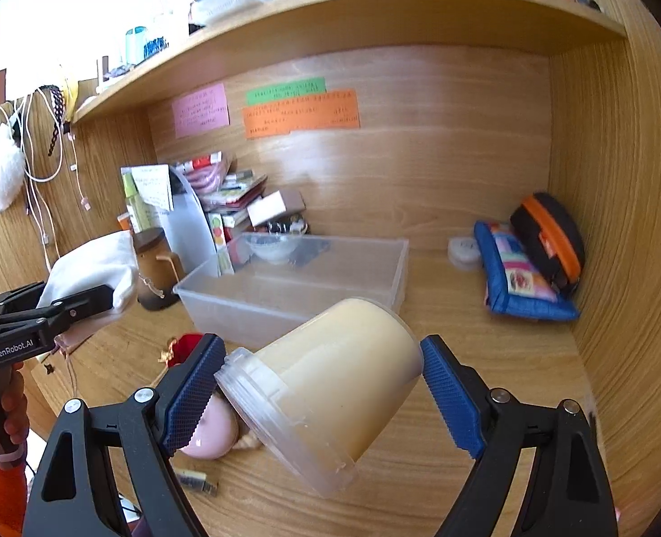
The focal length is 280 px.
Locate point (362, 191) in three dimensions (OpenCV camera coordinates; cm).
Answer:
(5.4, -12.9, 45.1)

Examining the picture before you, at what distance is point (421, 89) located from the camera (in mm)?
334

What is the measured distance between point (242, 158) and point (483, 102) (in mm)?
430

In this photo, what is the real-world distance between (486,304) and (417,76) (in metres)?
0.34

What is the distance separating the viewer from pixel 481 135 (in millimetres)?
342

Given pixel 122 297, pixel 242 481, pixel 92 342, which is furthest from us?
pixel 92 342

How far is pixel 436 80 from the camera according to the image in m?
0.32

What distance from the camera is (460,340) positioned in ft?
0.94

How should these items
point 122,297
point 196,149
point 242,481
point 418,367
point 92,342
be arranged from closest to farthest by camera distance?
point 418,367, point 122,297, point 242,481, point 92,342, point 196,149

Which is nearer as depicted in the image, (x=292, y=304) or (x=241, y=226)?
(x=292, y=304)

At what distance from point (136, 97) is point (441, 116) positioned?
0.49 metres

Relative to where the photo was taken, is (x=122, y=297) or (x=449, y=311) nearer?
(x=122, y=297)

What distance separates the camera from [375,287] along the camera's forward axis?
38.8cm

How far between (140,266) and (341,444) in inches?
15.46

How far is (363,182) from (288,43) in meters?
0.25

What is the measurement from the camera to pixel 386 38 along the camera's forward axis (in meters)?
0.27

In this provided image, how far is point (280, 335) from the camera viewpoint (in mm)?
274

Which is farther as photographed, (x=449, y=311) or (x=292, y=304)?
(x=292, y=304)

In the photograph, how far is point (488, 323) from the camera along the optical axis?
302mm

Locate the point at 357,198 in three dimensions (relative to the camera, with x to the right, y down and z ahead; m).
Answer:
(0.047, -0.119, 0.460)

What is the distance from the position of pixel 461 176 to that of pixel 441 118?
9.6cm

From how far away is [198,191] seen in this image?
0.42 m

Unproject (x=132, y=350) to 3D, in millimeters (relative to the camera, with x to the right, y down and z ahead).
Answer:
(-280, 118, 309)
